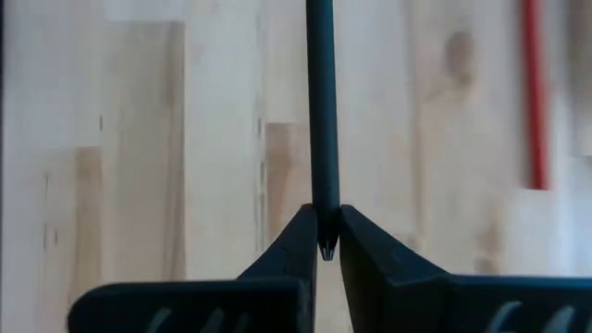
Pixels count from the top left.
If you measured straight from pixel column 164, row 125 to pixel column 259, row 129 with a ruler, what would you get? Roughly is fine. 51 mm
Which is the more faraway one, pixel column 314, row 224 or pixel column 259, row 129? pixel column 259, row 129
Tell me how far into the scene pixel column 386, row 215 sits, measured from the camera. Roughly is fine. 164 mm
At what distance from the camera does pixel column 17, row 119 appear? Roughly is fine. 154 mm
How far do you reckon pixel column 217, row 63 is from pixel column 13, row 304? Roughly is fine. 163 mm
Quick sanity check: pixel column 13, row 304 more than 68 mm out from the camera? yes
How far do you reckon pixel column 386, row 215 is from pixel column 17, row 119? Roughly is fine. 202 mm
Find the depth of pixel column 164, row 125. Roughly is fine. 158 mm
